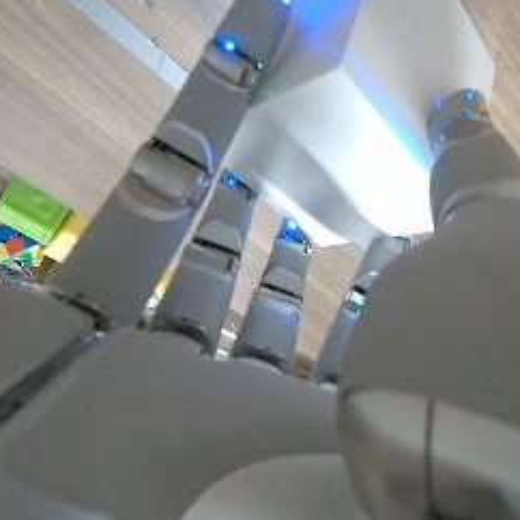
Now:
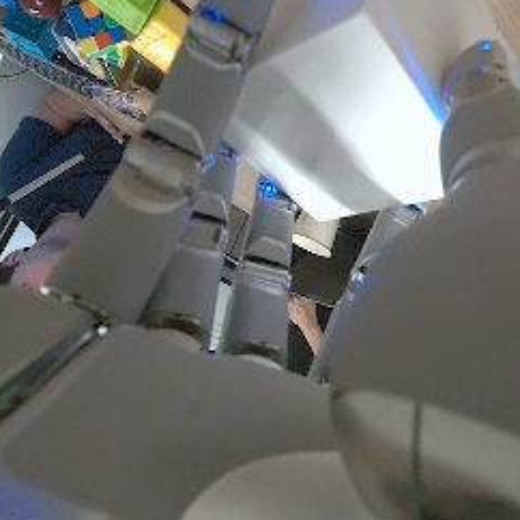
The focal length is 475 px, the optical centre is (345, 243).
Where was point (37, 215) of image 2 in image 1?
out of view
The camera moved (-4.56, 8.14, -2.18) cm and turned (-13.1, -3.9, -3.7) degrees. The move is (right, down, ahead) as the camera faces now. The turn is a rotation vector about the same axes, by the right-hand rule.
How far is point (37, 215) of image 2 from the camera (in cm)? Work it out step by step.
In image 1: out of view, so can't triangulate
Depth ≈ 125.9 cm
